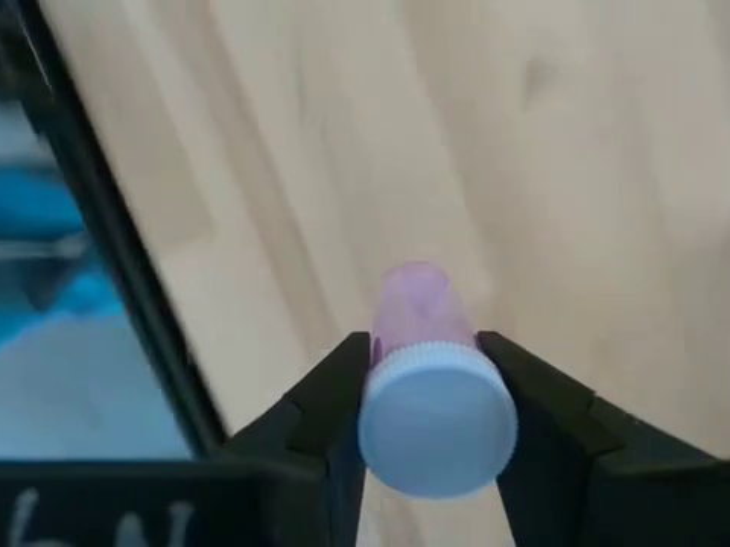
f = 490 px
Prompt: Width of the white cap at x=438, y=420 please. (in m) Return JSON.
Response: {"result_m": 0.024}

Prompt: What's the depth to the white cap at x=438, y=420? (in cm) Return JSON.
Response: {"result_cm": 7.4}

